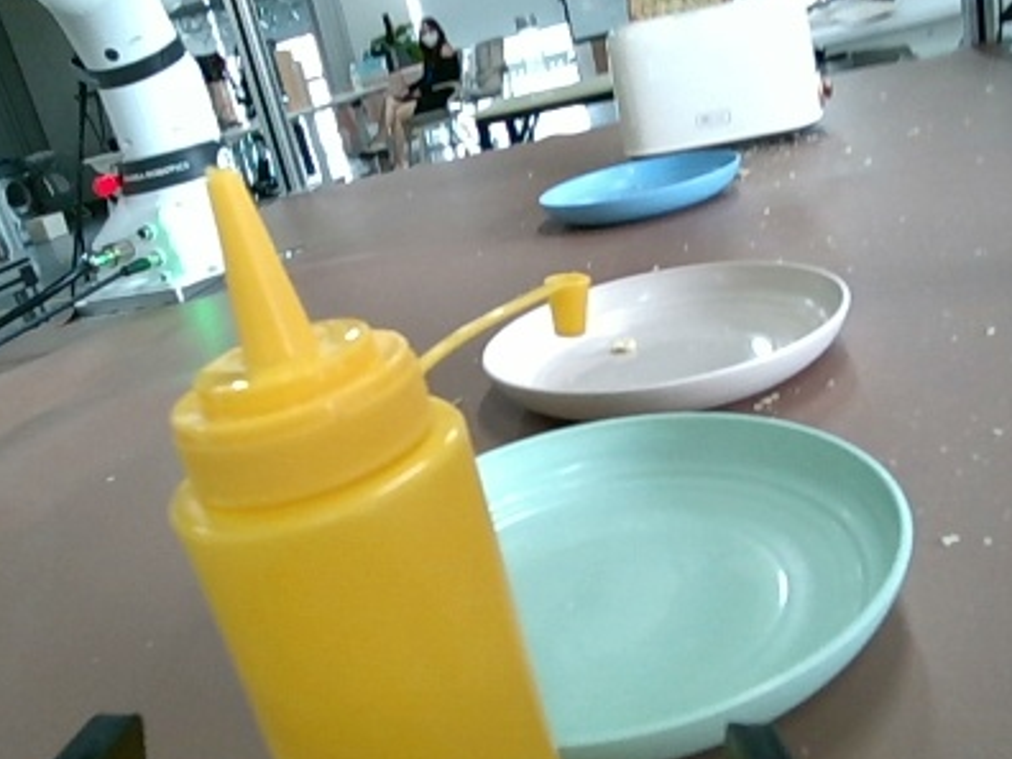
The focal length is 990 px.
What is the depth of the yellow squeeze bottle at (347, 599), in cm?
14.9
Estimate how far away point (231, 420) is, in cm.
13.9
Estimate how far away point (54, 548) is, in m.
0.51
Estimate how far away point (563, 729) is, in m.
0.28
